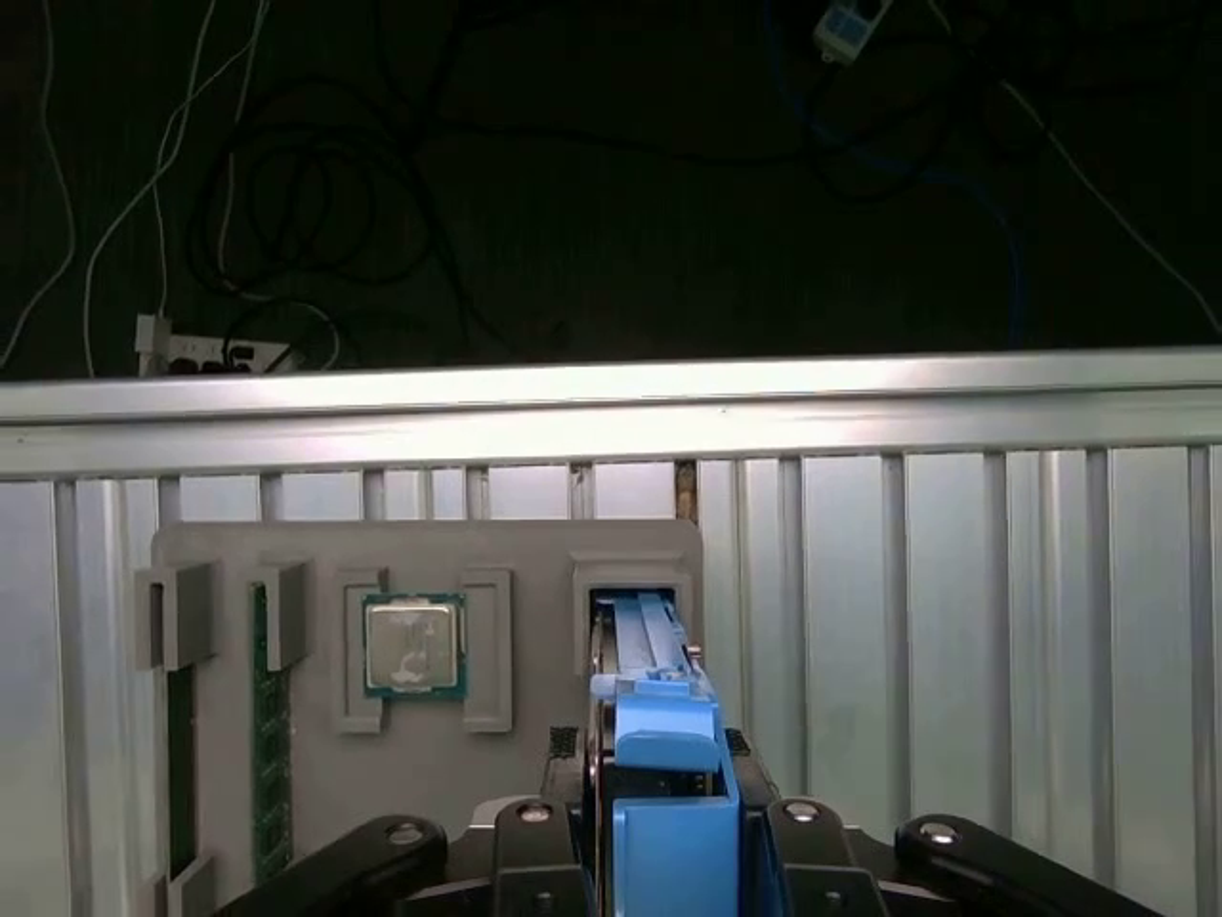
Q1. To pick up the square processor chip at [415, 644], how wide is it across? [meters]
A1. 0.034 m

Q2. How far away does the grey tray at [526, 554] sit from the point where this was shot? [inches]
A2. 11.0 in

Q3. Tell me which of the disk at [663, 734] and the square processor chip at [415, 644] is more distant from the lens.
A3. The square processor chip

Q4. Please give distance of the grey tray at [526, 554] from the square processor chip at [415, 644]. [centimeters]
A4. 5.1 cm

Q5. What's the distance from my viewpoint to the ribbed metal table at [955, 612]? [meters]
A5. 0.290 m

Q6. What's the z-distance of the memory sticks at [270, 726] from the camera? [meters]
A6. 0.264 m

